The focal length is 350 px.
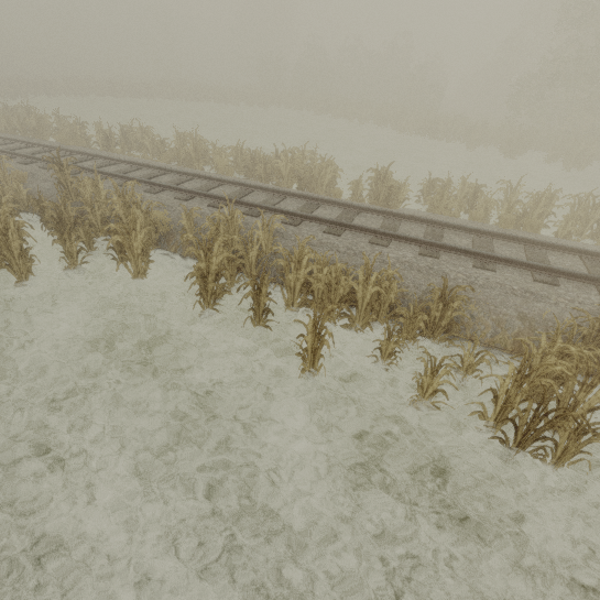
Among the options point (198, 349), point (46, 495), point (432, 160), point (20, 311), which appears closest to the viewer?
point (46, 495)

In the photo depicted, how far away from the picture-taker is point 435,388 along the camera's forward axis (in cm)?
557

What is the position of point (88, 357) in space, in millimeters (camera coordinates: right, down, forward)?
(-3956, 1061, 6482)

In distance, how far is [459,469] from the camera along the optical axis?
530 cm

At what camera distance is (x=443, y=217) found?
11.2 meters

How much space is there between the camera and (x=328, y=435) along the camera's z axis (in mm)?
5578

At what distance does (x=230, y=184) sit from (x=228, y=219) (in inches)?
168

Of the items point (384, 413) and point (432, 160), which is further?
point (432, 160)

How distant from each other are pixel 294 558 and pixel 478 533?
2330 millimetres

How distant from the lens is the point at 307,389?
6.31 m

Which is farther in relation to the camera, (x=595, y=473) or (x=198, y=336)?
(x=198, y=336)

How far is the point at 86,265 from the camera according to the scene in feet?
29.8

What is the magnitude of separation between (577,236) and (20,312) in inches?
634

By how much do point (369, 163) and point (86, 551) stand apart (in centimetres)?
2092

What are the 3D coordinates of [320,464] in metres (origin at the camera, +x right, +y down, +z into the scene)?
(0.29, 2.35, 5.18)

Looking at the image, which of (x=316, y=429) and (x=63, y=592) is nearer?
(x=63, y=592)

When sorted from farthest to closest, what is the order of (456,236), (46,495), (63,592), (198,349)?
(456,236) > (198,349) > (46,495) > (63,592)

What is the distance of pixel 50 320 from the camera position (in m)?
7.20

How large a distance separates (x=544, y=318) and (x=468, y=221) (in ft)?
16.2

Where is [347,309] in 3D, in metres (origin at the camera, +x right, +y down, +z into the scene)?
(0.94, 0.19, 7.11)

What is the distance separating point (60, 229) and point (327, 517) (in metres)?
9.17
